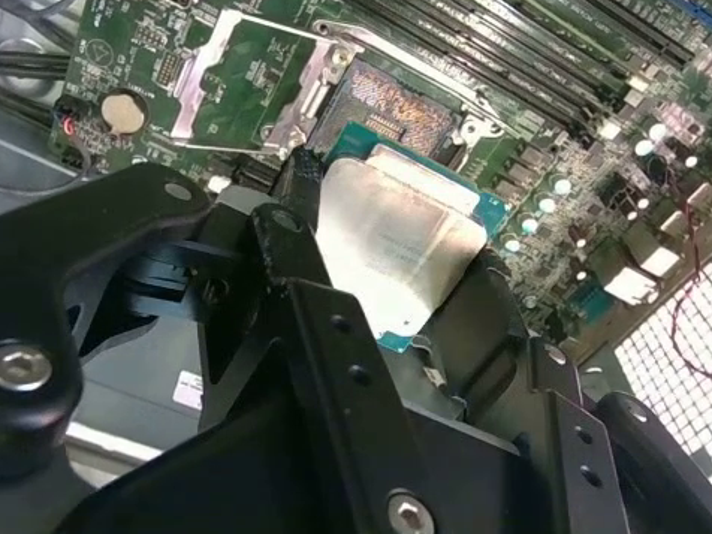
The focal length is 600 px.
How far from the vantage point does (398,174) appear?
13.6cm

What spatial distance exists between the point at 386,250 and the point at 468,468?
0.070 m

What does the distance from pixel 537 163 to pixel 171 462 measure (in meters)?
0.264

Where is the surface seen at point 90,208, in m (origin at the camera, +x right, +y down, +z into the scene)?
(-0.039, -0.009, 0.087)

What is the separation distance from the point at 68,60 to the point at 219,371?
0.242m

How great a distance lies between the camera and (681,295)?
0.293 meters

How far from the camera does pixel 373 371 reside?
0.080 meters

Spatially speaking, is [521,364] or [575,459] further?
[521,364]

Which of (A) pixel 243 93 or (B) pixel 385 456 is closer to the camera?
(B) pixel 385 456

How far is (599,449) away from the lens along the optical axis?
92 mm

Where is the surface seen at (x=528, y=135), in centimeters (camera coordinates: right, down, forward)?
(8.4, -6.4, 28.8)

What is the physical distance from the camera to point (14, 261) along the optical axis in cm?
7.1

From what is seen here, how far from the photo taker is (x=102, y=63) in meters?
0.270

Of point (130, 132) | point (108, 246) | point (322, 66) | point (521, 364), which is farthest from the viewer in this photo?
point (130, 132)

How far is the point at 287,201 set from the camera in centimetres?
12.6

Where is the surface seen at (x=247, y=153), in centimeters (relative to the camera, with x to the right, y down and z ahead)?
(-5.4, -5.7, 29.4)

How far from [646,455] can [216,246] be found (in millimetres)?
83

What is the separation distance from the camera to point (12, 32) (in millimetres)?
278

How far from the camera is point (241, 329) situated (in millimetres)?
104

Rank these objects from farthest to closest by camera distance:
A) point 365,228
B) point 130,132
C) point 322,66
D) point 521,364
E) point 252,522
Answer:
point 130,132 > point 322,66 > point 365,228 > point 521,364 > point 252,522

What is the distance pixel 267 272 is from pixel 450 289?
67mm

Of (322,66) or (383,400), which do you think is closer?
(383,400)

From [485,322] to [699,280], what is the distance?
204 millimetres
